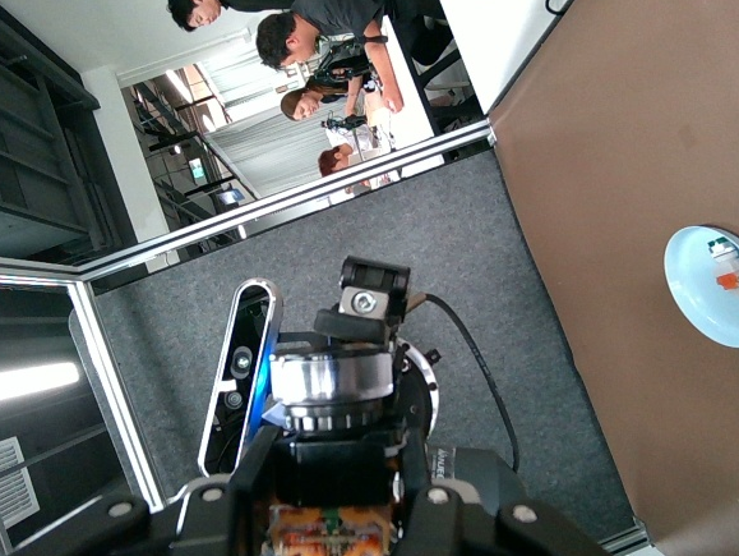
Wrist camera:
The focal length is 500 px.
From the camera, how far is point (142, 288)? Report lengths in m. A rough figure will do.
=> Roughly 1.38m.
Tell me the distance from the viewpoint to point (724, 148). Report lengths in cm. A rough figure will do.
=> It's 61cm away.
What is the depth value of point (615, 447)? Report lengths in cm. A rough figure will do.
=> Depth: 126cm.
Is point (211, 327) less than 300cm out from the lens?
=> Yes.
